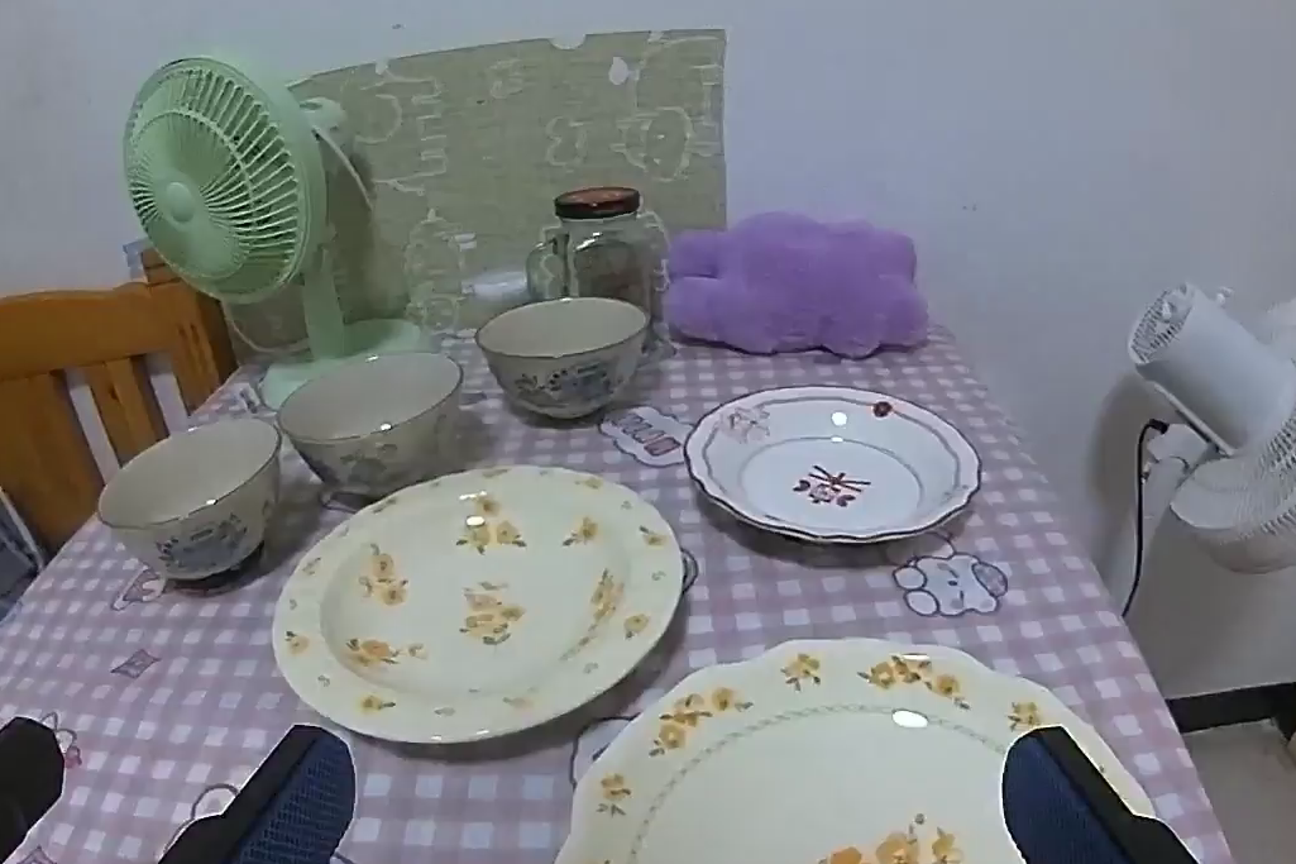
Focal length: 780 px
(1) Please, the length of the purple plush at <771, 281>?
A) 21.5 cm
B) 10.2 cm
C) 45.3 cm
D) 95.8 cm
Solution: A)
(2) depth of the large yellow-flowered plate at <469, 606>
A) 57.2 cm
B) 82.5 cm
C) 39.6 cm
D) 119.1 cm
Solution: C)
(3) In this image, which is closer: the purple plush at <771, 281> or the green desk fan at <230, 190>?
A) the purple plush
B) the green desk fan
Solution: B)
